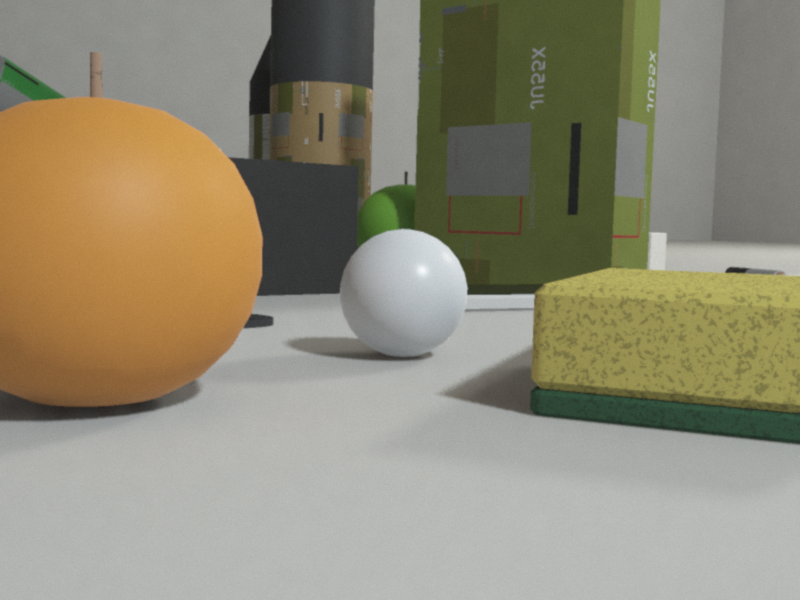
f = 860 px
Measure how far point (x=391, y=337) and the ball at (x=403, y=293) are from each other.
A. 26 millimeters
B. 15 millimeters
B
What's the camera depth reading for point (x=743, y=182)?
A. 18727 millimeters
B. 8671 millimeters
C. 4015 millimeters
C
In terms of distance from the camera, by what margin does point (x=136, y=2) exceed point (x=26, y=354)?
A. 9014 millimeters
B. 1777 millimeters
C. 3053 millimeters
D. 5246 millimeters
C
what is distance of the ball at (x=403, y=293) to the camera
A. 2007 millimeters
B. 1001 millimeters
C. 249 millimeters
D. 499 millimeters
C
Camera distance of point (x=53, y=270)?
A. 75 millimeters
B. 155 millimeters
B
